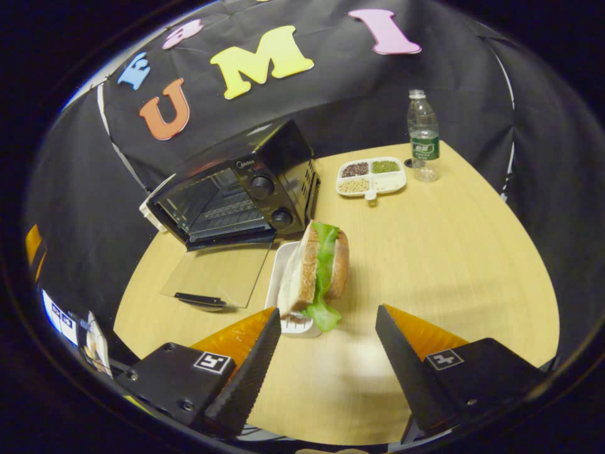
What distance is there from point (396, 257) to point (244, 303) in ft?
0.87

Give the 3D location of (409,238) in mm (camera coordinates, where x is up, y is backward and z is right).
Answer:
(-21, -291, 170)

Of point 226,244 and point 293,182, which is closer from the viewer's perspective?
point 293,182

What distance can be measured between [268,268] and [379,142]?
23.37 inches

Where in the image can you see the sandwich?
[317,271]

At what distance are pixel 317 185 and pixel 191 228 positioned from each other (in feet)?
1.16

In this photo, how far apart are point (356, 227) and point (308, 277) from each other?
21.2cm

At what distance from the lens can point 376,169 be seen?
452 mm

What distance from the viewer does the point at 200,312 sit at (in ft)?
1.13

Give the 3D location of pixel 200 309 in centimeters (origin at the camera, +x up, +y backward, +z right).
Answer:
(-19.1, -35.1, -21.6)

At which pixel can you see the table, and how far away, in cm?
(449, 252), 24.0 cm

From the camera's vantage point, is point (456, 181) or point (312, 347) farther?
point (456, 181)

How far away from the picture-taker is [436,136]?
290mm

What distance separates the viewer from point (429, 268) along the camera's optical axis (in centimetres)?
23.8

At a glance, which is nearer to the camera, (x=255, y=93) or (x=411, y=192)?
(x=411, y=192)

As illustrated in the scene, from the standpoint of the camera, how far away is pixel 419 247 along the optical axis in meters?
0.27

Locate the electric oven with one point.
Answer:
(235, 195)

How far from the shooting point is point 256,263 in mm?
384

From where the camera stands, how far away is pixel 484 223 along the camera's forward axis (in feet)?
0.78

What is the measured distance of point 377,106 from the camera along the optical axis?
51.9 cm
